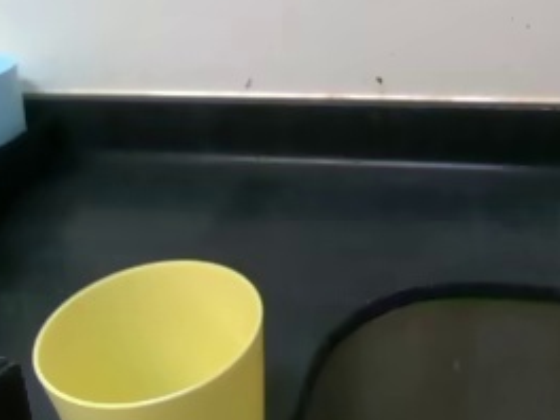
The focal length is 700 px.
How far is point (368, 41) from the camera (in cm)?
51.3
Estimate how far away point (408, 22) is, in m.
0.50
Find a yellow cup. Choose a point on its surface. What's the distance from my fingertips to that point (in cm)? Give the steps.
Where the fingertips would meet: at (365, 381), depth ~ 9.9 cm
Yellow cup: at (147, 351), depth ~ 27.6 cm
Forward = object depth - fingertip depth = 27.6 - 9.9 = 17.7 cm
Right of the fingertips ~ -8.6 cm
Down from the fingertips ~ 4.2 cm
Total distance = sqrt(forward**2 + right**2 + down**2) = sqrt(17.7**2 + (-8.6)**2 + 4.2**2) = 20.1 cm
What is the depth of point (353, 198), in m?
0.50
